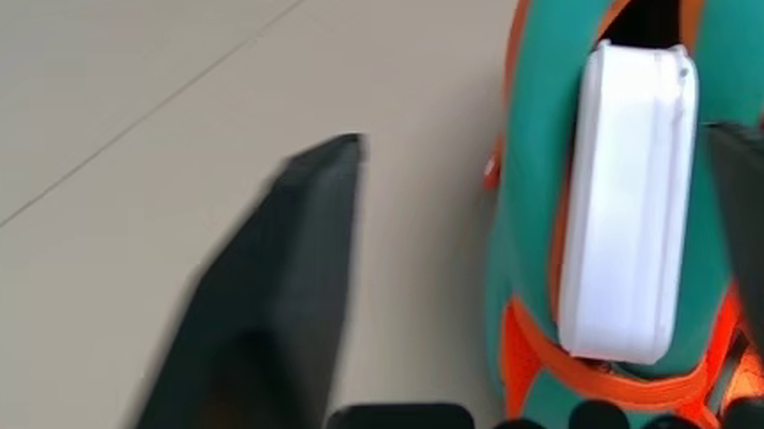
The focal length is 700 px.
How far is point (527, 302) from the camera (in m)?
0.23
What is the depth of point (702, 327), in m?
0.22
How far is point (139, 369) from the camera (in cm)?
32.7
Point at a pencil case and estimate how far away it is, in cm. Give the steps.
Position in the image: (628, 202)
Endpoints: (610, 363), (644, 51)
Span in pixels = sqrt((644 - 610)**2 + (363 - 51)**2) = 314 px
Real span ~ 8.7 cm
Distance from the camera = focal length * real span / span in pixels = 700 * 8.7 / 314 = 19.4 cm
